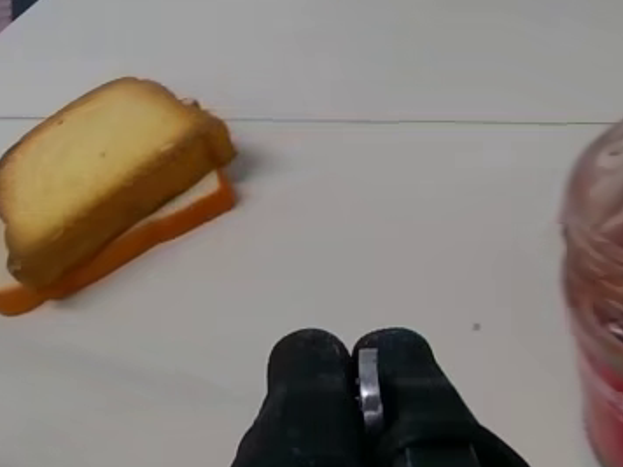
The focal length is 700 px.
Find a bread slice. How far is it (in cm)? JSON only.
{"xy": [125, 149], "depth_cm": 32.7}
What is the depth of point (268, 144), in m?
0.340
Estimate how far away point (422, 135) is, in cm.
29.3
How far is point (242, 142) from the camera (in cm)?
35.1
